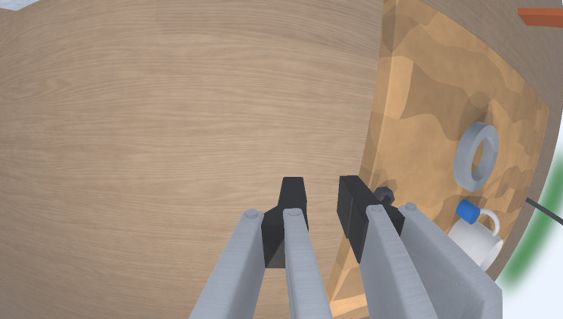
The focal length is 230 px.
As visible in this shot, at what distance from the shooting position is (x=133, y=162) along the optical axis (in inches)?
31.96

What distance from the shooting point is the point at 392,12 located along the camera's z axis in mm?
200

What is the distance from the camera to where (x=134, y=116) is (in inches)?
29.79

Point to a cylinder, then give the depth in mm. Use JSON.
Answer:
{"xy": [468, 211], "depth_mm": 296}

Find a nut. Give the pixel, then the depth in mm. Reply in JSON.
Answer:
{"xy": [383, 192], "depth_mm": 248}

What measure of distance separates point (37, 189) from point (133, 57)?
906mm

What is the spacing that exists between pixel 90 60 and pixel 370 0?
1187 millimetres

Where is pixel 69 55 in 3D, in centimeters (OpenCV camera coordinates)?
(-88.3, -43.9, 59.4)

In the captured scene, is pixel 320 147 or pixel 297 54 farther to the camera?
pixel 320 147

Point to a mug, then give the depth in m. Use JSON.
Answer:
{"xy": [478, 240], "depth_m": 0.278}

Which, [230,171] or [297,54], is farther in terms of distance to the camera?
[230,171]

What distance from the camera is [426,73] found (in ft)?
0.735

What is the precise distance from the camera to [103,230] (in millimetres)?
872

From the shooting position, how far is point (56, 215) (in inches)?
30.83

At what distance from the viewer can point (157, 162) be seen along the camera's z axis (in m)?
0.836

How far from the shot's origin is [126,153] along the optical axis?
31.21 inches

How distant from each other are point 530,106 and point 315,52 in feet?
2.454

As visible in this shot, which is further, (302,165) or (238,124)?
(302,165)

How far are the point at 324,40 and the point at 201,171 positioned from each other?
716 mm

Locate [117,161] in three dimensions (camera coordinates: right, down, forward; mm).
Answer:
(-687, 3, 793)
